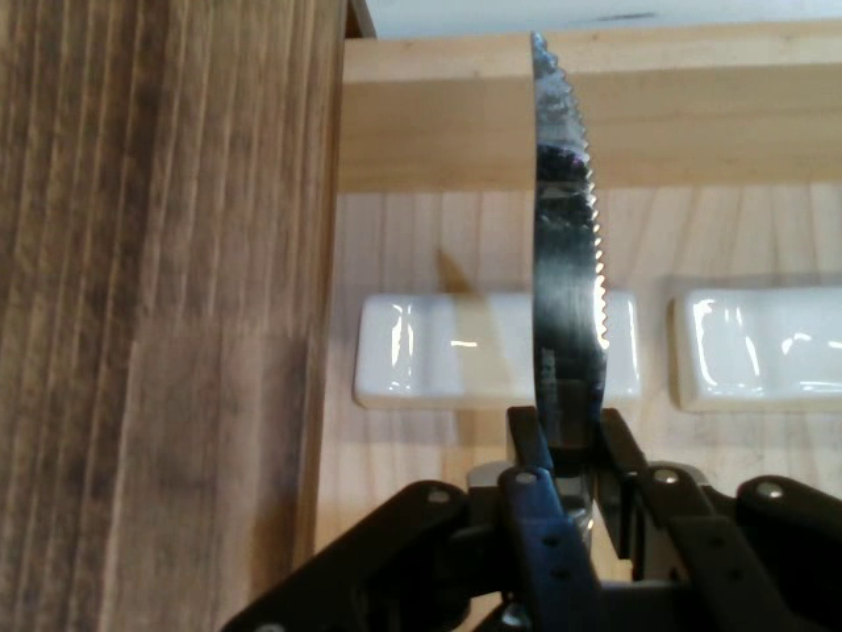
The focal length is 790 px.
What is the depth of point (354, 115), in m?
0.268
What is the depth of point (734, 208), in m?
0.316
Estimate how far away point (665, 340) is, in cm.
30.5
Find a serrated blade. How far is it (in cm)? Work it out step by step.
Position in the image: (569, 295)
Endpoints: (534, 254), (600, 253)
Apparent size = sqrt((600 - 534)^2 + (254 - 253)^2) = 66 px
Real size: about 1.3 cm
Depth = focal length * real size / apparent size = 790 * 1.3 / 66 = 15.6 cm
